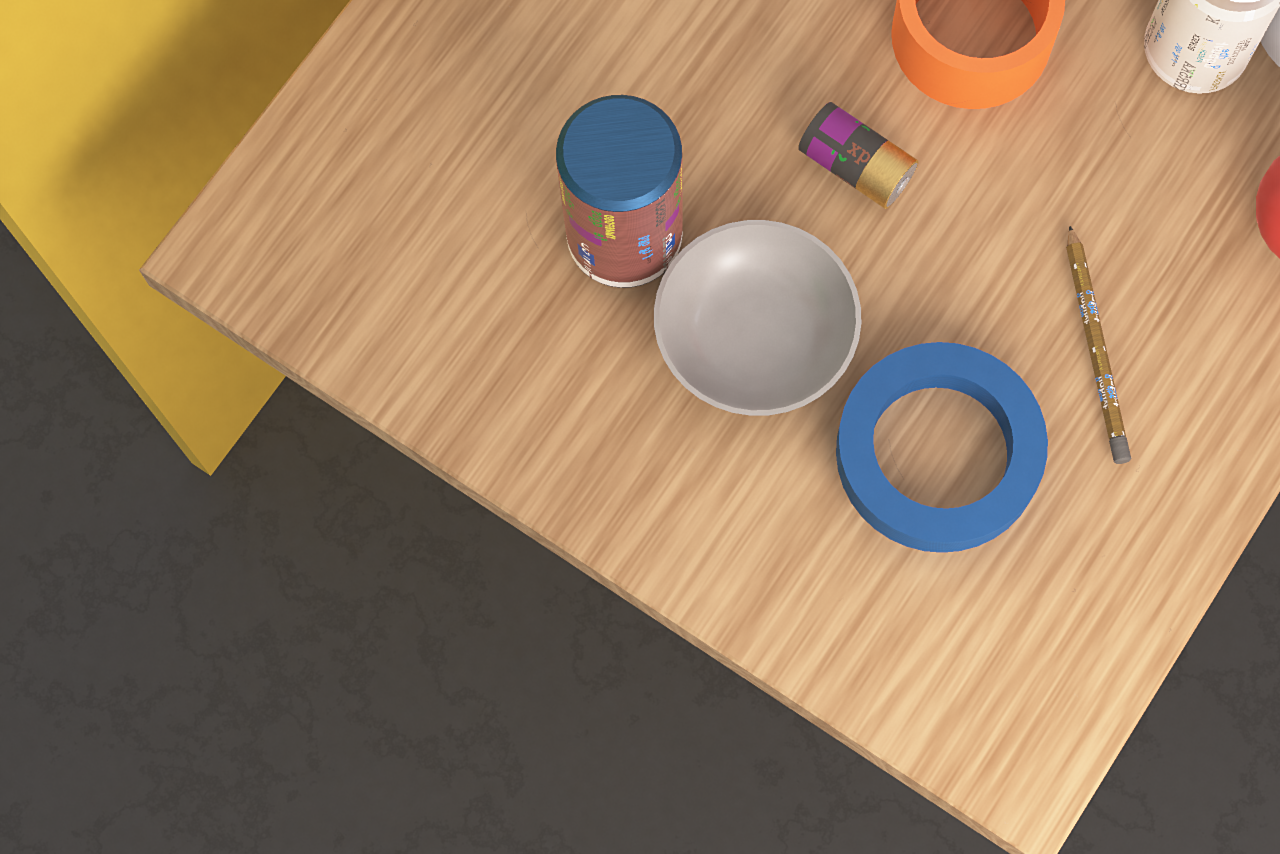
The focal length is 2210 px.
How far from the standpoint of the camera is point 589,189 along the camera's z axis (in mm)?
1141

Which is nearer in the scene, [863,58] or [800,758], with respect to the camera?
[863,58]

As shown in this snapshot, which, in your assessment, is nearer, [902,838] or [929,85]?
[929,85]

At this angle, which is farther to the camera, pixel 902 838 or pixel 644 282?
pixel 902 838

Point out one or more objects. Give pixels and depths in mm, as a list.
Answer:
- battery [858,155]: 1242 mm

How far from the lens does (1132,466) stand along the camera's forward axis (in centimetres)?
122.0

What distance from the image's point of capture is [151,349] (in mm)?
1608

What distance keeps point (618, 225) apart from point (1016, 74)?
10.17 inches

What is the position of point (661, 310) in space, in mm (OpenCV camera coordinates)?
(12, -64, 1222)

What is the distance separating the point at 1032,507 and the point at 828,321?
0.501 ft

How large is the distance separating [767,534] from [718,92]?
0.27 m

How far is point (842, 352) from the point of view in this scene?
1.22m

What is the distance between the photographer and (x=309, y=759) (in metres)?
1.80

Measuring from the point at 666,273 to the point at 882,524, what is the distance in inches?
7.21

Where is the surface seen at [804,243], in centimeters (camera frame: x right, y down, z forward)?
(9.2, -10.3, 123.4)

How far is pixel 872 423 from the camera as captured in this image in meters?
1.20

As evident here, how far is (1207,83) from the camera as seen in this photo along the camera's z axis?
4.148 ft

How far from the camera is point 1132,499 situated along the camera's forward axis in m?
1.21
